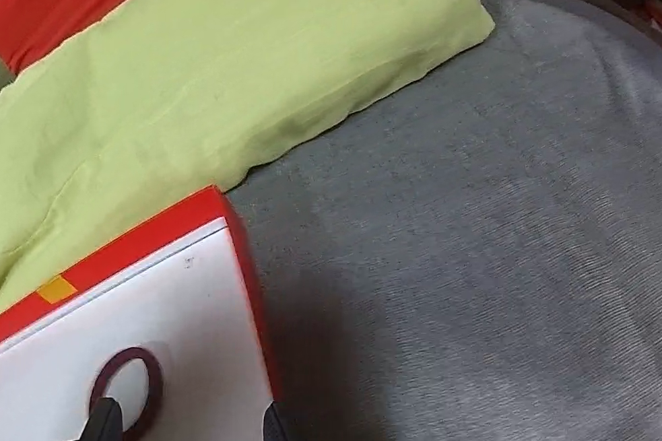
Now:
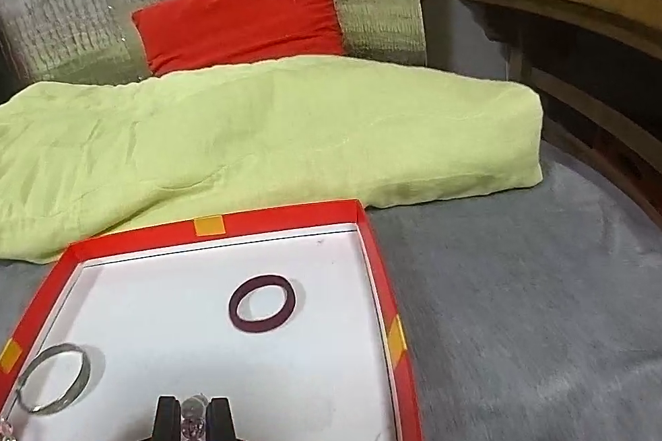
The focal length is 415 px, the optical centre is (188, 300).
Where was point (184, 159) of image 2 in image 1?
[12, 208]
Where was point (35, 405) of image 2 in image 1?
out of view
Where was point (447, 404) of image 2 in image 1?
out of view
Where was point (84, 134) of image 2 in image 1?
out of view
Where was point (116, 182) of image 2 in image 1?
out of view
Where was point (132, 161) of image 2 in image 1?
out of view
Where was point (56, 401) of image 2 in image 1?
out of view
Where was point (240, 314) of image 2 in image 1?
hidden
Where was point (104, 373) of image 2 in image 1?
out of view
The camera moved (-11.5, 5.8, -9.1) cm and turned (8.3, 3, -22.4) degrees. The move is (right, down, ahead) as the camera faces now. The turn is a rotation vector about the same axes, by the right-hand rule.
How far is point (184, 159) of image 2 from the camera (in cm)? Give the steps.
In image 1: (12, 208)
Lens distortion: too large to triangulate
Depth by eye: about 38.1 cm
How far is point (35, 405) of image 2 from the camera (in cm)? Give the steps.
In image 1: out of view, so can't triangulate
Depth by eye: about 27.7 cm
